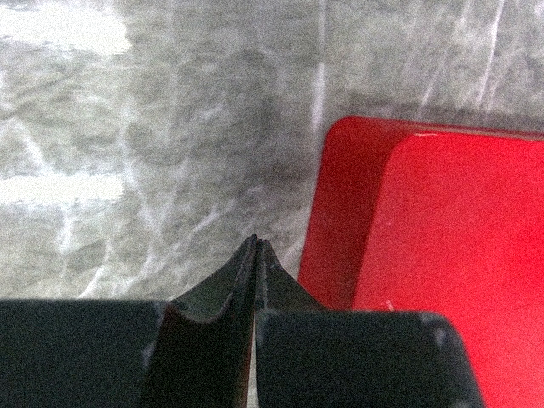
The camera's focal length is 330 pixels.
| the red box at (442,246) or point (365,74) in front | red box at (442,246) |
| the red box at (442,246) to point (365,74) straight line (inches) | 3 |
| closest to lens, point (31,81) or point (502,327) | point (31,81) |
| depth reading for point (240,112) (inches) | 6 |
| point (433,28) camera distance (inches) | 6 |
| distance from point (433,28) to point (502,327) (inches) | 6 |
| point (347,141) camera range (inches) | 6 |
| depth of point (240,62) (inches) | 6 |
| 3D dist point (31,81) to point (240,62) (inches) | 3 |
